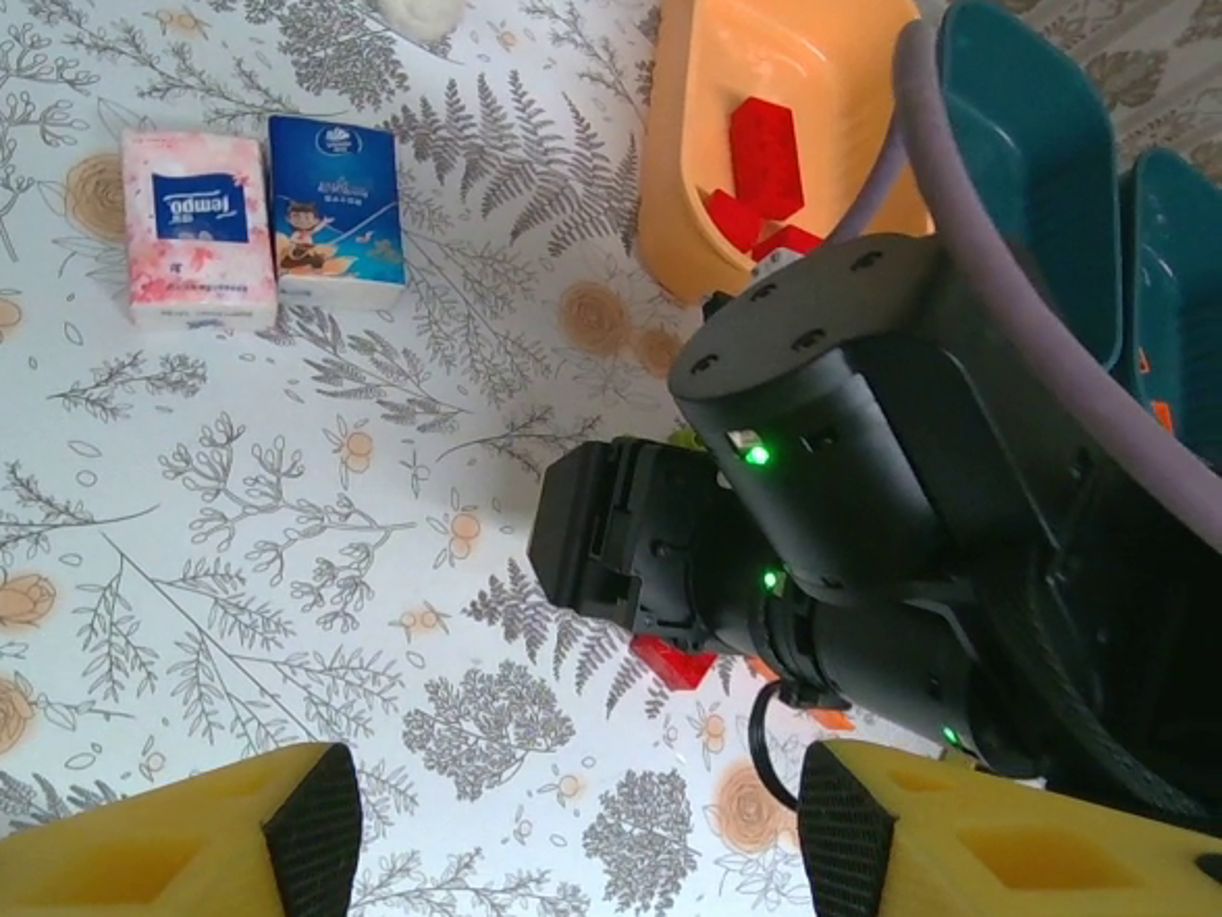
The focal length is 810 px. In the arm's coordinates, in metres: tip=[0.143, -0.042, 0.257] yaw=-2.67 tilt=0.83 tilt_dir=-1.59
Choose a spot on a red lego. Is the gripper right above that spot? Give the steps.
Red lego: pixel (761, 136)
Going straight down, the gripper lands at: (284, 721)
Error right in the picture: about 0.231 m
Error up in the picture: about 0.312 m
Picture right, in the arm's axes = (cos(yaw), sin(yaw)) = (cos(-2.67), sin(-2.67)) = (-0.891, -0.454)
Picture up, in the arm's axes = (-sin(yaw), cos(yaw)) = (0.454, -0.891)
Move = error right * picture right + error up * picture up = 0.231 * (-0.891, -0.454) + 0.312 * (0.454, -0.891) = (-0.064, -0.383) m
Goal = tip + move = (0.143, -0.042) + (-0.064, -0.383) = (0.079, -0.425) m
Length of the move = sqrt((-0.064)^2 + (-0.383)^2) = 0.388 m
Lined up (within 0.02 m)? 0.388 >= 0.02, so no
